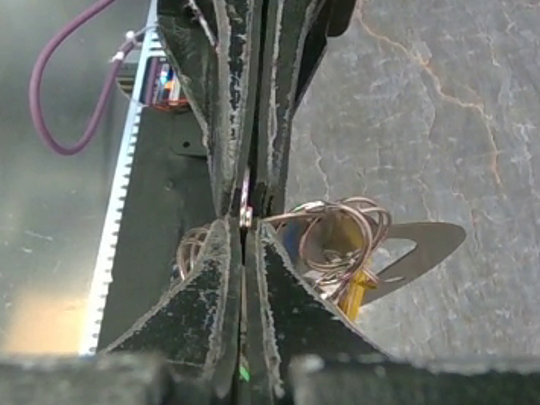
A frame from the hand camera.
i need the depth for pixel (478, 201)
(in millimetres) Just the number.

563

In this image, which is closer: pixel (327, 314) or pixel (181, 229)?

pixel (327, 314)

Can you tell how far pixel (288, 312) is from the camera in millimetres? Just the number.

94

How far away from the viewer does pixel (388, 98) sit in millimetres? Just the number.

608

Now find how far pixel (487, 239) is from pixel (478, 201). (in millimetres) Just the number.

34

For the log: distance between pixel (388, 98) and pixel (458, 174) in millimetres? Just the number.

96

